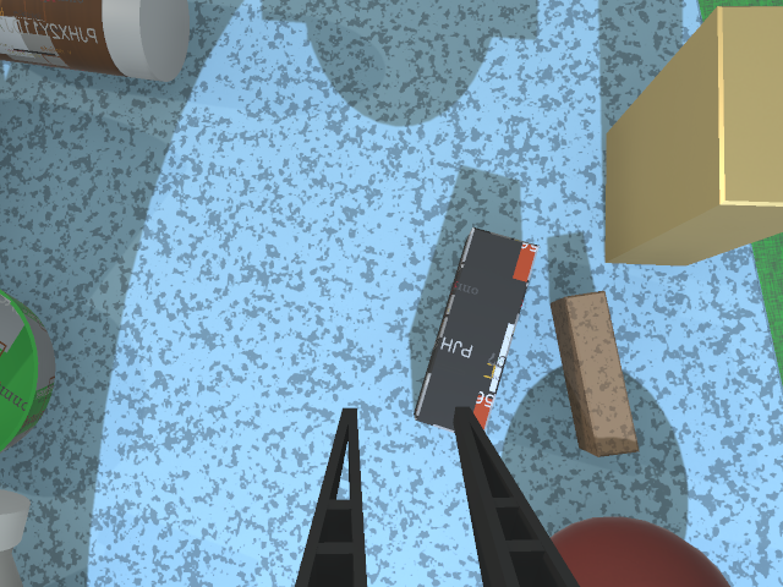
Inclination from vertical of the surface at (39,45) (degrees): 23
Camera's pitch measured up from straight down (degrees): 7
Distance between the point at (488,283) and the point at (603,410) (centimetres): 5.9
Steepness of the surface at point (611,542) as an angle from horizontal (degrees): 67
